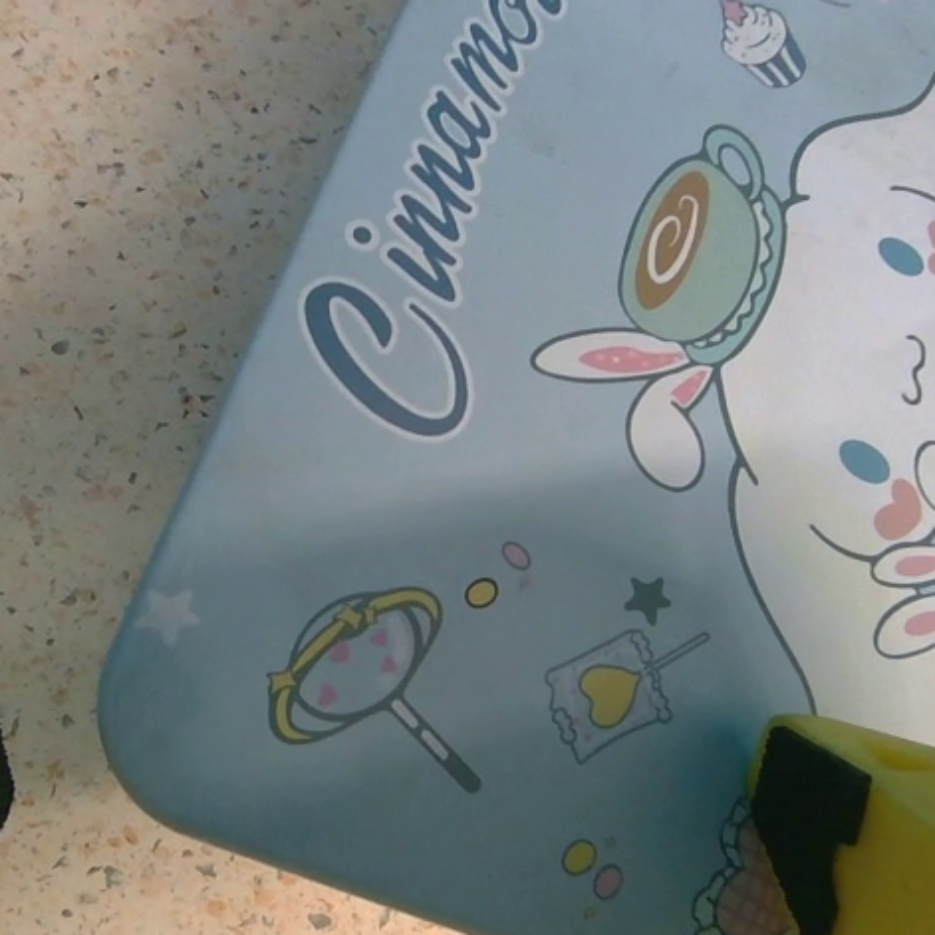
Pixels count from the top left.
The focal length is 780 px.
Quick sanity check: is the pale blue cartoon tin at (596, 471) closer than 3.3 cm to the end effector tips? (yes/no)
No.
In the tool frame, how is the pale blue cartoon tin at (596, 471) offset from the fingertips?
Right: 2.7 cm, then up: 3.0 cm, then forward: 1.8 cm.
